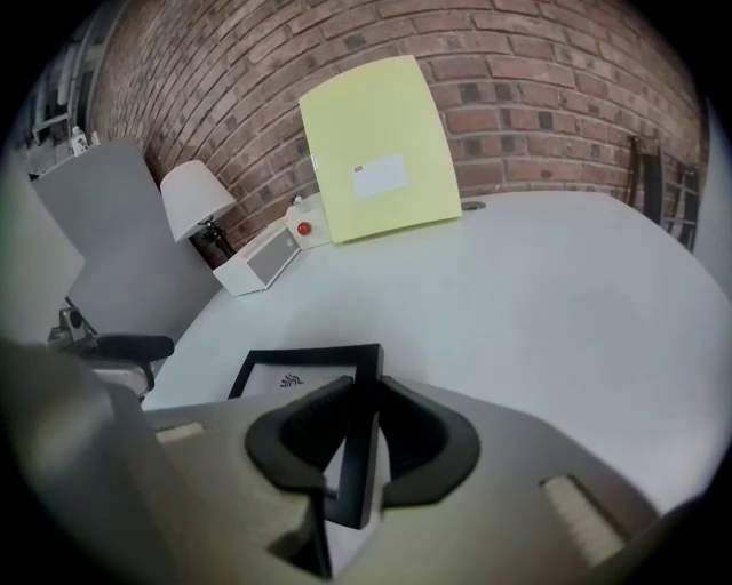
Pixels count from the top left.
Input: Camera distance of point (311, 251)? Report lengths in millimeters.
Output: roughly 376 mm
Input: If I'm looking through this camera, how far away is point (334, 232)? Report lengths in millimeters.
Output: roughly 317 mm
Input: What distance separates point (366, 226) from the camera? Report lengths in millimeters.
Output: roughly 294 mm
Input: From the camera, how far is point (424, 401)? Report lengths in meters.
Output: roughly 0.073 m
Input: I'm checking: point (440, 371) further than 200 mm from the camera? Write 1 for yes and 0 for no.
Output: 0
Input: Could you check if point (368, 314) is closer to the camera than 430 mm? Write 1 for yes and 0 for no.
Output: 1
